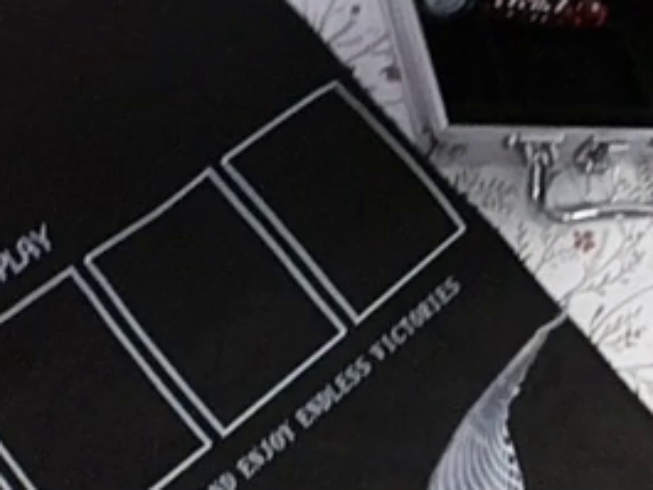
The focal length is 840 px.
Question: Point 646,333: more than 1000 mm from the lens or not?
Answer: no

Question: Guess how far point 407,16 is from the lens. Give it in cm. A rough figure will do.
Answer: 43 cm

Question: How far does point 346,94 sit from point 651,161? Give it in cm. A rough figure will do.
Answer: 19 cm

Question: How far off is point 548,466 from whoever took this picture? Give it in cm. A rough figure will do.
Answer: 36 cm

